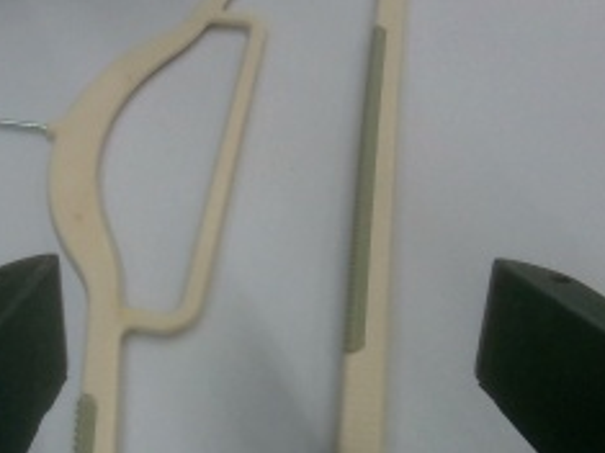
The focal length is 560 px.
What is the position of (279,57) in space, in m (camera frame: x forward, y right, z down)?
(0.246, -0.011, -0.073)

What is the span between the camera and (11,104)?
0.22m

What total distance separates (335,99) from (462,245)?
3.12 inches

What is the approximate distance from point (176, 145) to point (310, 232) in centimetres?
6.4

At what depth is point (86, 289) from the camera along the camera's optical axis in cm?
17.9

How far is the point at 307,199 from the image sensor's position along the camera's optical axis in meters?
0.21

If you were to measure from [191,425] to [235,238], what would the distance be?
0.07 metres

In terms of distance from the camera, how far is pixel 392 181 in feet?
0.69

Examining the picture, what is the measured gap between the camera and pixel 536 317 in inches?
3.45

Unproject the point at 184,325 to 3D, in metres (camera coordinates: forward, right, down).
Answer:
(0.174, -0.038, 0.031)

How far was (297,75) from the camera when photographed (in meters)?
0.24

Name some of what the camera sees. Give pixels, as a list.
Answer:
- hanger [86,171]

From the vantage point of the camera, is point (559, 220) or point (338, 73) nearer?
point (559, 220)

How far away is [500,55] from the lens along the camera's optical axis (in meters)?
0.26

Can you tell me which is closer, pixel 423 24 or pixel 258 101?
pixel 258 101

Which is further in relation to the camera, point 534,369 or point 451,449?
point 451,449

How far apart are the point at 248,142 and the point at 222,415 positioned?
10.5cm

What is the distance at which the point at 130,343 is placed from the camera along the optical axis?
17.0 centimetres
